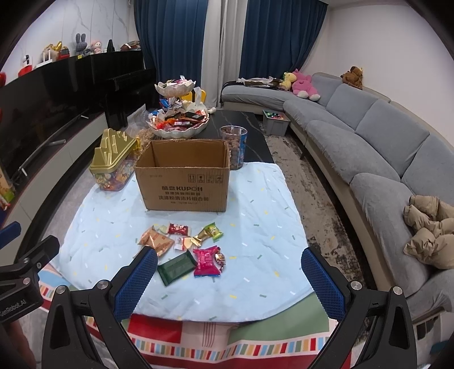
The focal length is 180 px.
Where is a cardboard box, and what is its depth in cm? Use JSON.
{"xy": [184, 184], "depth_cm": 41.3}
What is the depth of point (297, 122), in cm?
146.6
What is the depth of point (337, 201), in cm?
114.7
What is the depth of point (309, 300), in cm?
28.0
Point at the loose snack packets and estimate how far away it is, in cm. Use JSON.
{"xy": [184, 247], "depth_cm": 39.9}
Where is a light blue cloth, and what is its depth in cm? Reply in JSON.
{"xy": [255, 199], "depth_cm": 54.1}
